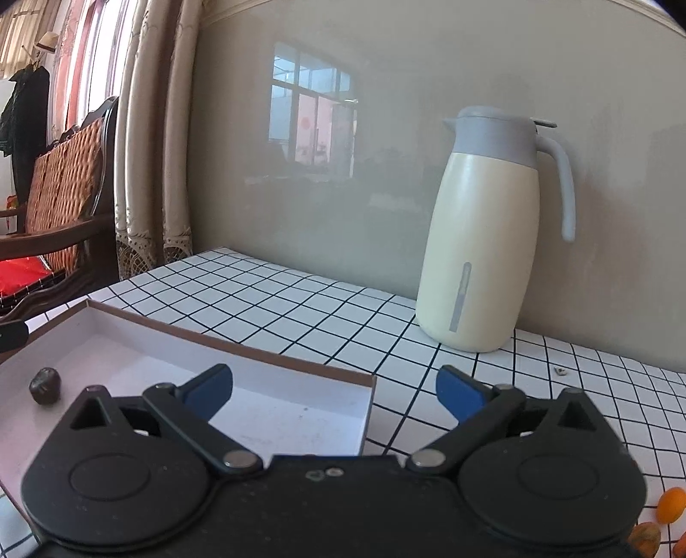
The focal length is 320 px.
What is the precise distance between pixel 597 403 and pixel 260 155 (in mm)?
651

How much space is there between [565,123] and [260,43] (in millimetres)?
553

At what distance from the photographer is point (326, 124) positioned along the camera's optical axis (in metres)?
0.47

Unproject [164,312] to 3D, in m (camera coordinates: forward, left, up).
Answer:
(0.384, 0.227, -0.026)

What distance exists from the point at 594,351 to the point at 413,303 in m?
0.29

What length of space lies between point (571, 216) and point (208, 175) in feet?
2.19

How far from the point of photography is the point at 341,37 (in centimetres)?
40.6

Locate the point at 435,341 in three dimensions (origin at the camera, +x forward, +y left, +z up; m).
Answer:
(0.371, -0.121, -0.058)

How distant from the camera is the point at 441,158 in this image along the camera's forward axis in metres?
0.41

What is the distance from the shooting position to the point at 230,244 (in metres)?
0.65

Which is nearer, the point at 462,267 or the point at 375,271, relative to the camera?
the point at 462,267

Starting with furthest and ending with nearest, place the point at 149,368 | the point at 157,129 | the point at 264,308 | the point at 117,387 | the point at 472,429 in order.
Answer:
the point at 157,129 → the point at 264,308 → the point at 149,368 → the point at 117,387 → the point at 472,429

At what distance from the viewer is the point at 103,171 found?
0.62m

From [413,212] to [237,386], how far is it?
0.34 m

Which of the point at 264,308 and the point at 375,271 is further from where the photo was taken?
the point at 375,271

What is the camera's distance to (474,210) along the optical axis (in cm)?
30.1

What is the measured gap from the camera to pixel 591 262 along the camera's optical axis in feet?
1.11

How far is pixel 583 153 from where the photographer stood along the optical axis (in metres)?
0.30

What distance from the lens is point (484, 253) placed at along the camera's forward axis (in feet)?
1.00

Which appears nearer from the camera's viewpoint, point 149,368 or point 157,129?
point 149,368

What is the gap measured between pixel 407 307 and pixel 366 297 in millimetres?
61

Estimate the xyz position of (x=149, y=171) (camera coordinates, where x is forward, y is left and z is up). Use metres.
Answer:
(0.564, 0.393, 0.258)

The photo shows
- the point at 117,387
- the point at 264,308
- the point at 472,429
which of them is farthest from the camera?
the point at 264,308
